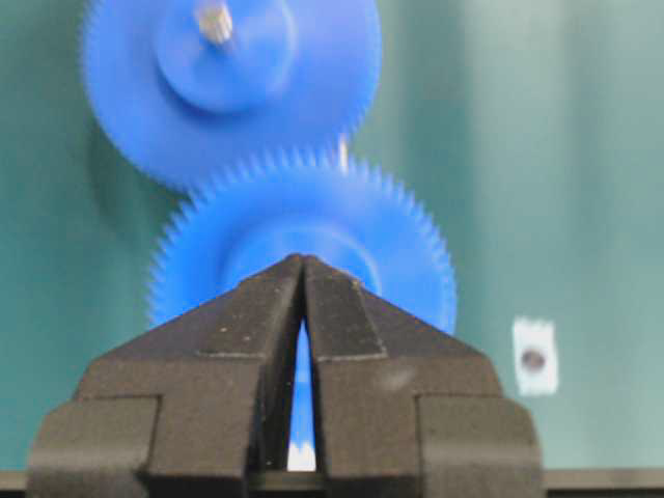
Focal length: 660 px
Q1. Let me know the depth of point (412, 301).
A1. 19.9 centimetres

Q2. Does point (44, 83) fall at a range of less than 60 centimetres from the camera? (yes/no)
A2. yes

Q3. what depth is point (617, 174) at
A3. 28.1 centimetres

